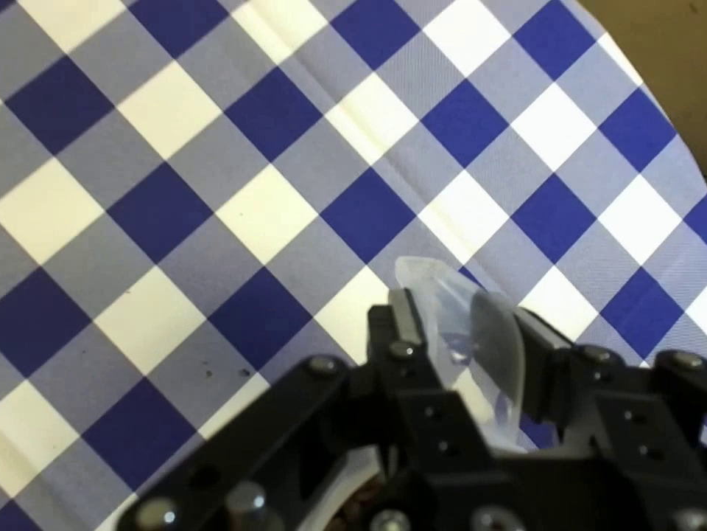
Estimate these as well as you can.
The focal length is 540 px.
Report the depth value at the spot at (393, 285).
0.319 m
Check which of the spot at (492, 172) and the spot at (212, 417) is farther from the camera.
the spot at (492, 172)
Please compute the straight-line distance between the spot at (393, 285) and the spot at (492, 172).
0.096 m
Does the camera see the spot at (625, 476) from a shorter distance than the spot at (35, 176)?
yes
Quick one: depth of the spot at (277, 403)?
0.107 m
